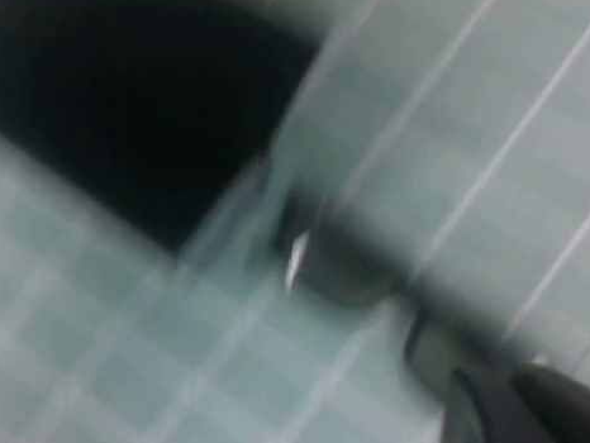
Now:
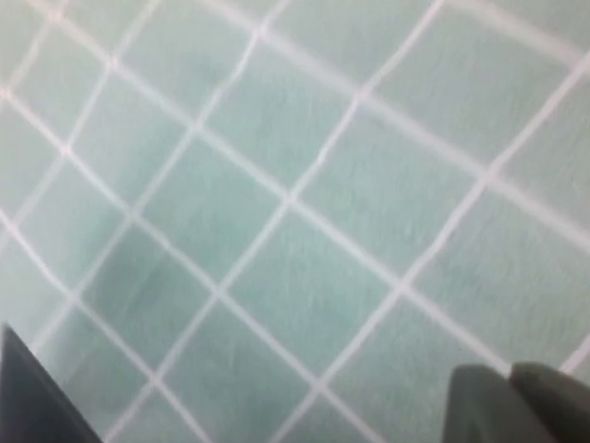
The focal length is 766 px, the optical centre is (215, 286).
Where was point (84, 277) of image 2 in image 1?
out of view
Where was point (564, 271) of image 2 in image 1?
out of view
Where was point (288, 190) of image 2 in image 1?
out of view
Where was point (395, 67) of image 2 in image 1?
out of view
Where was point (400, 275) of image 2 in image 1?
out of view
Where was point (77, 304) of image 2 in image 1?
out of view
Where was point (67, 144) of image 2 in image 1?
out of view
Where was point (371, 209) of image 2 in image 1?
out of view
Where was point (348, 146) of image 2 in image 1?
out of view
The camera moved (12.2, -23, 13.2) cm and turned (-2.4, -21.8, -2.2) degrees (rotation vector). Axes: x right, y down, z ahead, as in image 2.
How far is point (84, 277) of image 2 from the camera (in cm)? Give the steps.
Same point in image 1: out of view, so can't triangulate
Depth ~ 31.1 cm
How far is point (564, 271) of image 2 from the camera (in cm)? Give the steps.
Same point in image 1: out of view, so can't triangulate
Depth ~ 21.6 cm
